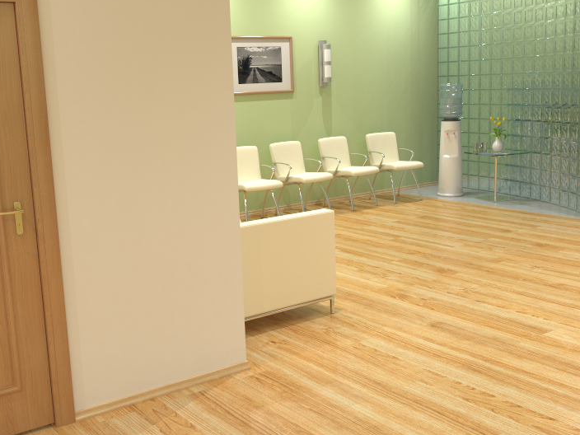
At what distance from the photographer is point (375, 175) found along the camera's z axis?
9770 millimetres

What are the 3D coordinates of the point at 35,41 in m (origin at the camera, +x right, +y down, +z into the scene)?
(-1.15, -0.79, 3.25)

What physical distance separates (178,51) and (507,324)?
278 centimetres

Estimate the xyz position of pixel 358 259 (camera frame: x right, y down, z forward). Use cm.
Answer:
(63, 38, 671)

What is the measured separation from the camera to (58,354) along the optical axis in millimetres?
3509

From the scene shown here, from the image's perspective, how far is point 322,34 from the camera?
941 centimetres

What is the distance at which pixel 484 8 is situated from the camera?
9.92m

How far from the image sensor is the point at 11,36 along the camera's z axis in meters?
3.22

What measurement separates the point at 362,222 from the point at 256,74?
2240 mm

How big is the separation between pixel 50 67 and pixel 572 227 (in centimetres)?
605

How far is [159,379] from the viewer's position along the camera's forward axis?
153 inches

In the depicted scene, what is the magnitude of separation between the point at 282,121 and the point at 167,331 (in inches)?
222

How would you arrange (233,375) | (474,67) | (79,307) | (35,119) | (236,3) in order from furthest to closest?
(474,67), (236,3), (233,375), (79,307), (35,119)

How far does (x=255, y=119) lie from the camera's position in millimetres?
8964

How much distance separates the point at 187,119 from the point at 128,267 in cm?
83

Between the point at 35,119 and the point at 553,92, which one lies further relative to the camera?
the point at 553,92

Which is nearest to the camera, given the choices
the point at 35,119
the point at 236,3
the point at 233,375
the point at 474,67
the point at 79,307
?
the point at 35,119

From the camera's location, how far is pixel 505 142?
988 centimetres

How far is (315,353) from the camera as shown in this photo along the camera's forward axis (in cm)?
445

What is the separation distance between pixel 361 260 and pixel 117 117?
354 cm

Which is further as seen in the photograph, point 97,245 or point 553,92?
point 553,92

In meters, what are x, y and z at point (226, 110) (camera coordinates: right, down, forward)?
(-0.34, -0.58, 3.93)
